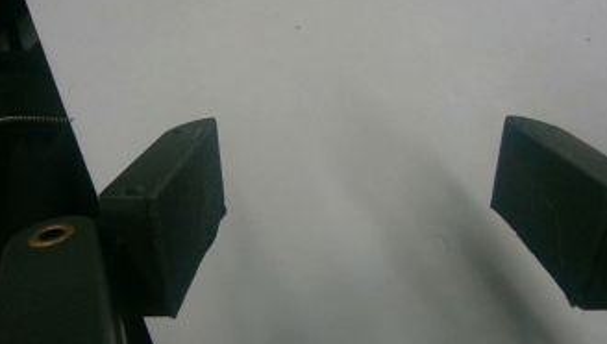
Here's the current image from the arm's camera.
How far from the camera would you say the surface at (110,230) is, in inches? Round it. around 3 inches
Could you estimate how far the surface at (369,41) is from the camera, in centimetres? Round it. around 16 centimetres
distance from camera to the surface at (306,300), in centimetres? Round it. around 14 centimetres
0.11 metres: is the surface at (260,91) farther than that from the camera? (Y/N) Y
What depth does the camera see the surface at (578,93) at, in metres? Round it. around 0.13 metres
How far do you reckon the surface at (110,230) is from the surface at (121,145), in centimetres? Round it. around 12 centimetres
